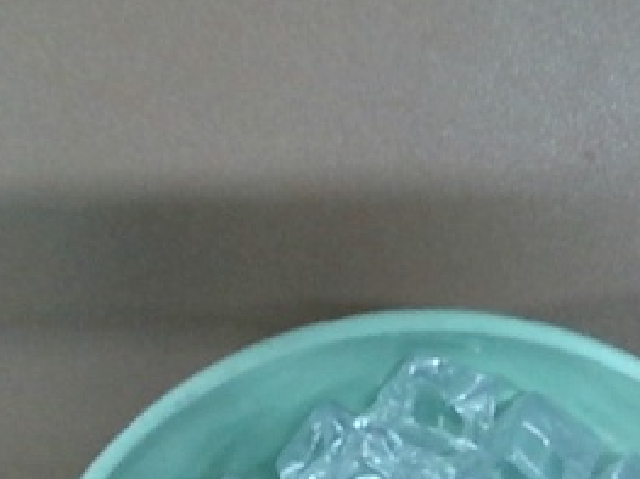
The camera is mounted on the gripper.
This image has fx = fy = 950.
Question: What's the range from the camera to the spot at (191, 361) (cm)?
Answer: 20.2

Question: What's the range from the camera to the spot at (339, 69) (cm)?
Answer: 19.2

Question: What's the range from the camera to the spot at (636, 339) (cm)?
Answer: 18.7

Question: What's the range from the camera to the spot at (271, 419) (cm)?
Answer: 17.0

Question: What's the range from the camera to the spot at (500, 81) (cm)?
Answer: 18.7

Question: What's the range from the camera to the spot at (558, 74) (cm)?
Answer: 18.6

